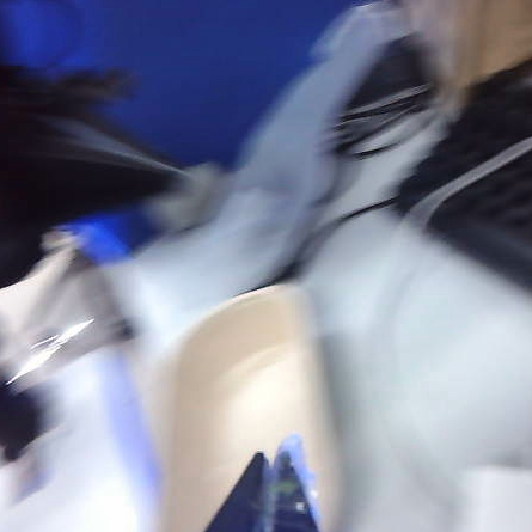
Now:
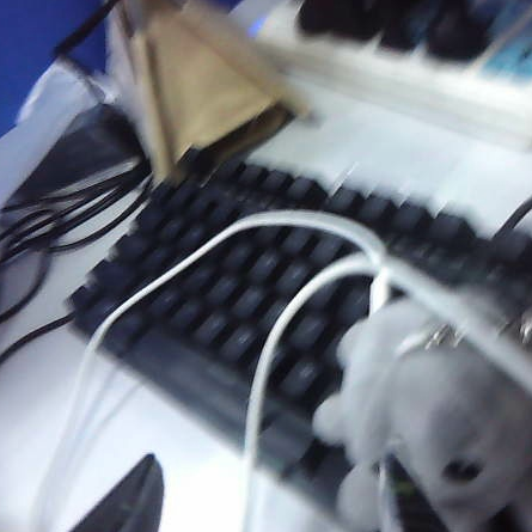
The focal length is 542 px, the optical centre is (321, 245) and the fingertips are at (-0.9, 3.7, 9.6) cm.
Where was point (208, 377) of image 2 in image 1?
[514, 248]
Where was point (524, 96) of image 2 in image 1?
out of view
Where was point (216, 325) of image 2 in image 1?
[524, 210]
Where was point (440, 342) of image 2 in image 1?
out of view
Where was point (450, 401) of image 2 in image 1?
out of view
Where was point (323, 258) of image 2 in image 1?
out of view
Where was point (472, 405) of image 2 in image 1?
out of view
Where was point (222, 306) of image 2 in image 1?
[528, 197]
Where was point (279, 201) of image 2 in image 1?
out of view
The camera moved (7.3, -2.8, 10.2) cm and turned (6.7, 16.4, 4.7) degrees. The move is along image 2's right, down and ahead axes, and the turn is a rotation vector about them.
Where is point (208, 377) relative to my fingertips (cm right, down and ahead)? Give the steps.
Same point in image 1: (514, 248)
Lens distortion: small
With the camera's turn undone = (514, 248) rotated by (-6.7, -16.4, -4.7) degrees = (354, 301)
Shift in x = 354 - 208 = 146 px
Pixels from centre = 354 - 321 = 33 px
Depth = (focal length * move right - pixels from centre * move ahead) / shift = (542 * 7.3 - 33 * 10.2) / 146 = (3956.6 - 336.6) / 146 = 3620 / 146 = 24.8 cm
Right of the camera = (x - centre x) * depth / focal length = (208 - 321) * 24.8 / 542 = -5.2 cm
Down from the camera = (y - centre y) * depth / focal length = (377 - 245) * 24.8 / 542 = 6.0 cm
Offset = (right, down, depth) - fingertips = (-5.2, 6.0, 24.8) - (-0.9, 3.7, 9.6) = (-4.3, 2.3, 15.2) cm
Between the fingers? no
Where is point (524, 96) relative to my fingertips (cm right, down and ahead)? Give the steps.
Same point in image 1: out of view, so can't triangulate
Estimated depth ≈ 29.3 cm
Right of the camera = (x - centre x) * depth / focal length = (524 - 321) * 29.3 / 542 = 11.0 cm
Down from the camera = (y - centre y) * depth / focal length = (96 - 245) * 29.3 / 542 = -8.1 cm
Offset = (right, down, depth) - fingertips = (11.0, -8.1, 29.3) - (-0.9, 3.7, 9.6) = (11.9, -11.8, 19.7) cm
Between the fingers? no
